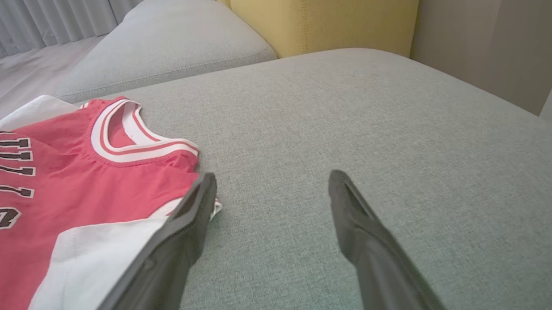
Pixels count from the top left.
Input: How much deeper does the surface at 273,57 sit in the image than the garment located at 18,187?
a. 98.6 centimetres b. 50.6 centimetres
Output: b.
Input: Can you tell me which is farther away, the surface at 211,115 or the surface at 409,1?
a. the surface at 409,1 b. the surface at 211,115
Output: a.
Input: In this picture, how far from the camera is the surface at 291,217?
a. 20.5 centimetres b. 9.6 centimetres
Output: a.
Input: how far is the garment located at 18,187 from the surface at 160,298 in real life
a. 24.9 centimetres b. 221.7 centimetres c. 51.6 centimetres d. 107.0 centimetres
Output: a.
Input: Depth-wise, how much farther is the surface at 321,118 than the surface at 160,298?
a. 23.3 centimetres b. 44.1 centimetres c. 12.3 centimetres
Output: a.
